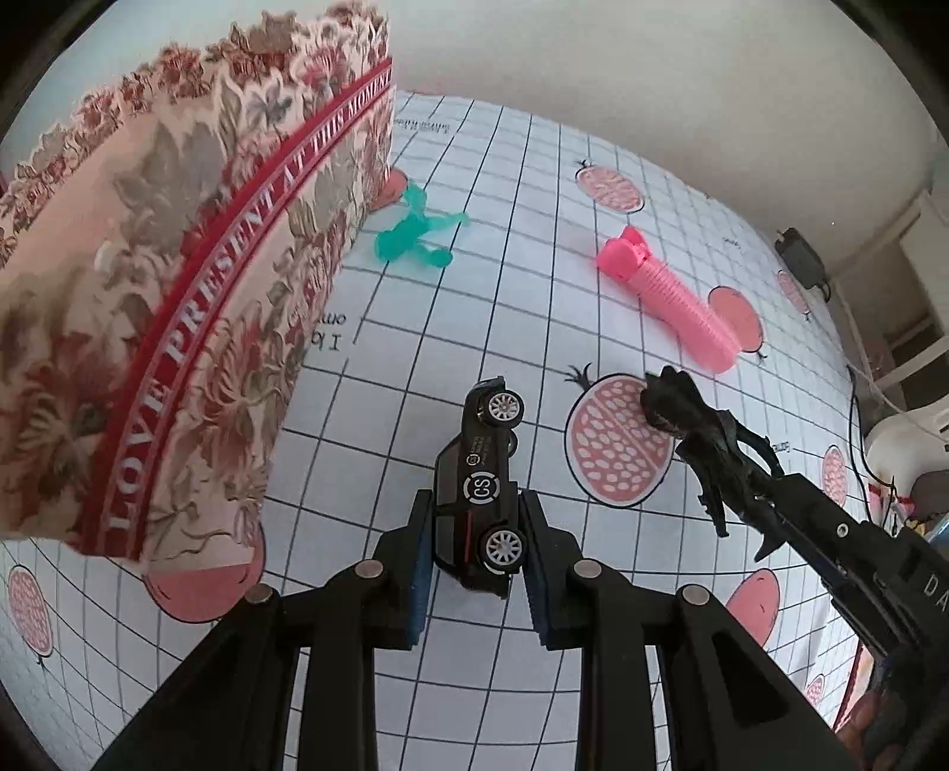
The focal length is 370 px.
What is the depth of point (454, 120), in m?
0.242
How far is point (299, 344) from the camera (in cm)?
13.6
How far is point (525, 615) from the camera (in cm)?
12.9
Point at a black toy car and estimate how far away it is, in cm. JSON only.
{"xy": [479, 542], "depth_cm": 9.4}
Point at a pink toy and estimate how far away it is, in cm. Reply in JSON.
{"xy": [627, 261], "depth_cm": 18.2}
